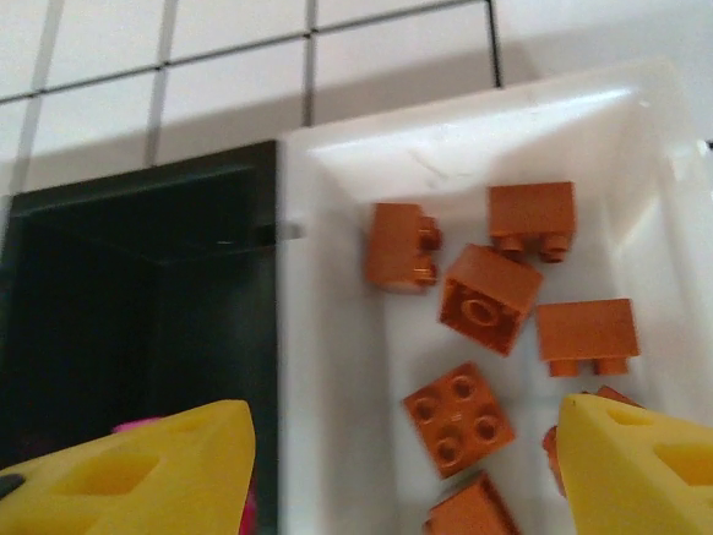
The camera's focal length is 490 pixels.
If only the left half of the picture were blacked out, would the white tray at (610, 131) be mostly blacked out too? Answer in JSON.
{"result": "no"}
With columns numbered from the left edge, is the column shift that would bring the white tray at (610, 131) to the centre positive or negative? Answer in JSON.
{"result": "negative"}
